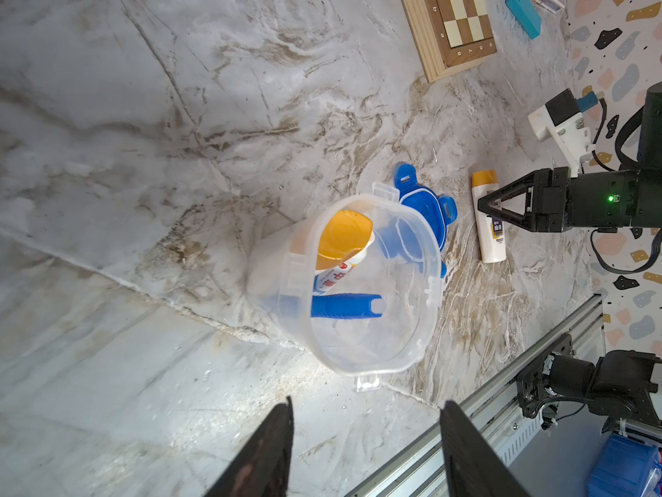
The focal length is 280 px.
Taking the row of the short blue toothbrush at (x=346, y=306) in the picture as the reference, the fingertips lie below it.
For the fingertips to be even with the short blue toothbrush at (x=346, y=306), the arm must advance 3.0 inches.
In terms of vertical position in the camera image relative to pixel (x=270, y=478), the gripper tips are further up.
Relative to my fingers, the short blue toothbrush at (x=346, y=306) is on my left.
